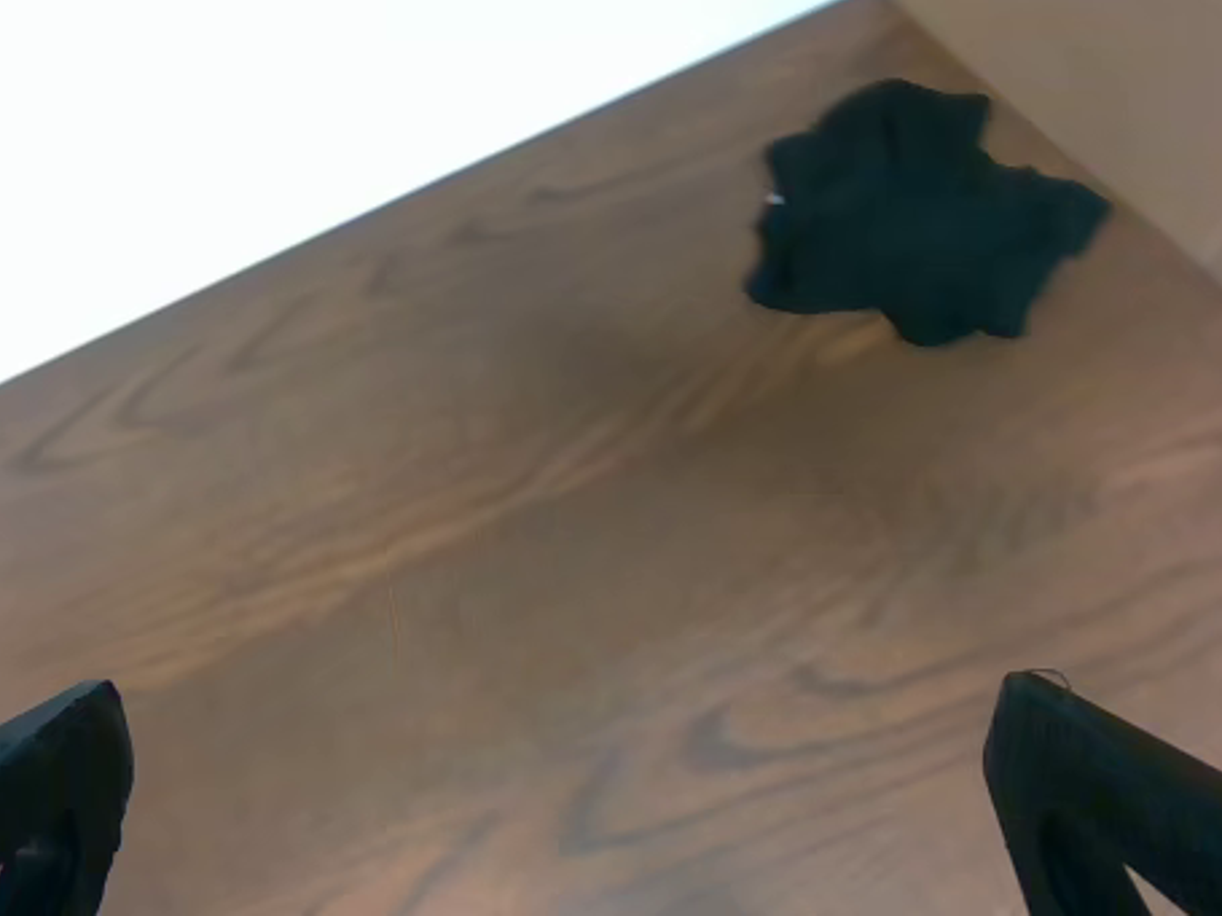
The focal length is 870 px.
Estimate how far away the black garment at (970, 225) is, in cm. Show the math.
Real span ≈ 21.7 cm
Endpoints: (774, 176), (1079, 252)
Span in the image = √((1079 - 774)² + (252 - 176)²) = 314 px
Depth = focal length × real span / span in the image = 870 × 21.7 / 314 = 60.1 cm
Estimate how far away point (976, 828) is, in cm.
47.9
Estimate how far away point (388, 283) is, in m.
0.765
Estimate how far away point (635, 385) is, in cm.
66.3
